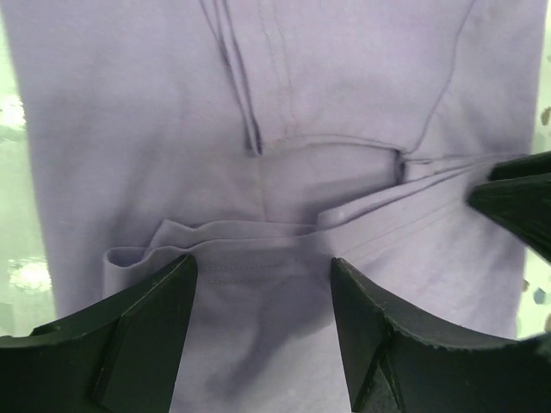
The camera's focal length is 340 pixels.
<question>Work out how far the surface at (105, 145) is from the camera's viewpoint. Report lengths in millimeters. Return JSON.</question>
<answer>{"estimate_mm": 132}</answer>
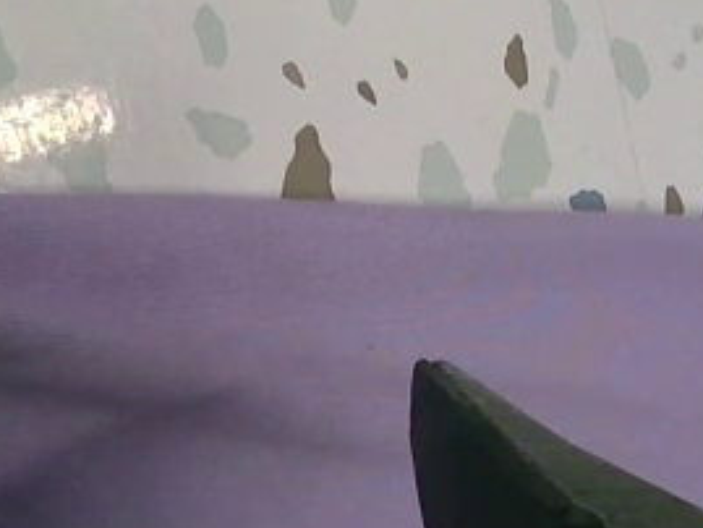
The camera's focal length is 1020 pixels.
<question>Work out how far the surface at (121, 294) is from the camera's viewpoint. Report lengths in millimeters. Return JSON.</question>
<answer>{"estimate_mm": 166}</answer>
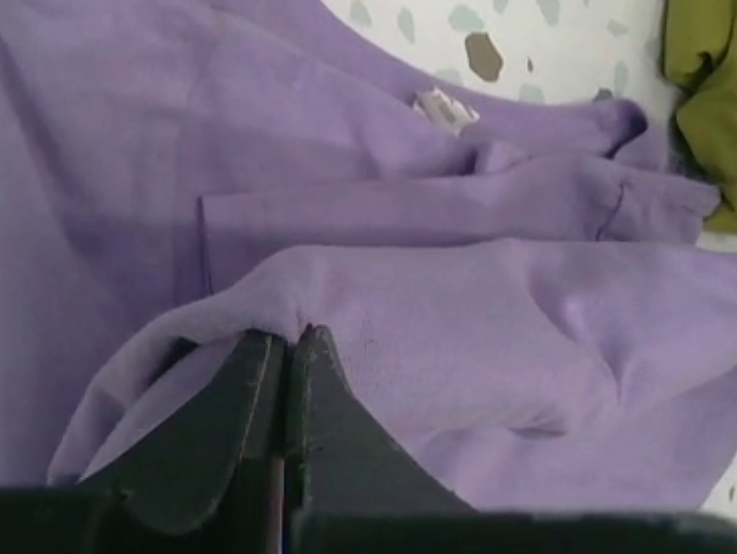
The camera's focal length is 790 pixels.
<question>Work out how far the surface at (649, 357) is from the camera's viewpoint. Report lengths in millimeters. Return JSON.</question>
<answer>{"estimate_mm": 235}</answer>
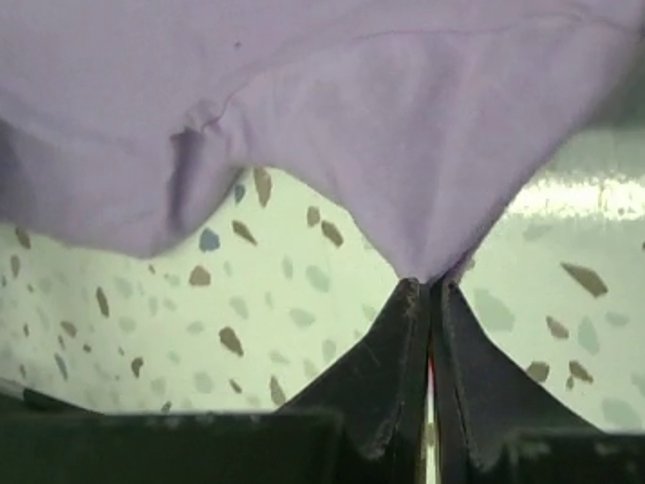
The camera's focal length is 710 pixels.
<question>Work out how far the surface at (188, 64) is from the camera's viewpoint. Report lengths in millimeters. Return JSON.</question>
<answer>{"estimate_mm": 351}</answer>
